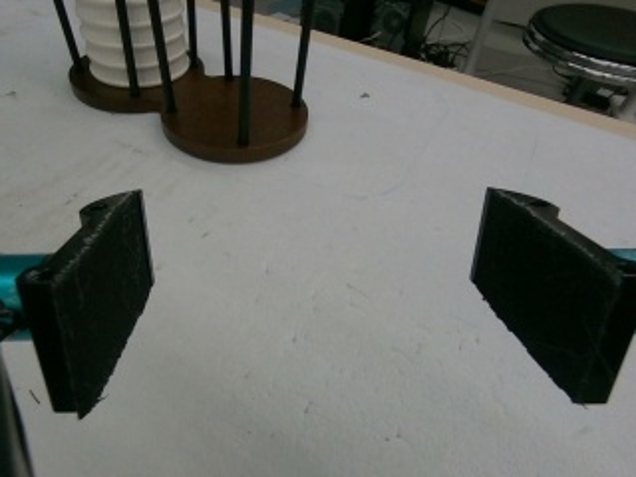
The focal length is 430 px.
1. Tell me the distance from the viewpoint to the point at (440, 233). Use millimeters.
Depth: 261 mm.
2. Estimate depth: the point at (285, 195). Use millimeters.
Roughly 268 mm from the viewpoint.
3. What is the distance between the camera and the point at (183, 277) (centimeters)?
22 cm or so.
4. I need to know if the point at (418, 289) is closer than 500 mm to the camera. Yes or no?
Yes
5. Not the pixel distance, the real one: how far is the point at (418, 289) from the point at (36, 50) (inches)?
I get 15 in.
